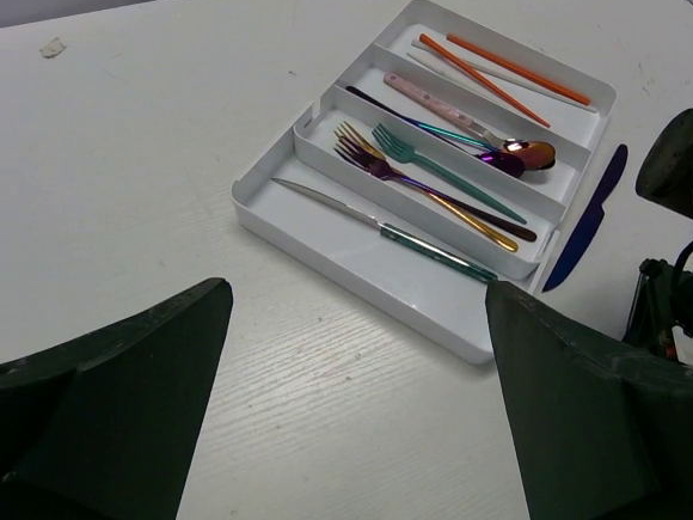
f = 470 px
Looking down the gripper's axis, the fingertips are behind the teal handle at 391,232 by 20 centimetres.
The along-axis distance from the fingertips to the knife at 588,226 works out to 23 centimetres.
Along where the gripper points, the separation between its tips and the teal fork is 30 centimetres.
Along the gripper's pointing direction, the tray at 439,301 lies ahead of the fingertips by 14 centimetres.
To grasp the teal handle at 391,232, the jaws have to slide right.
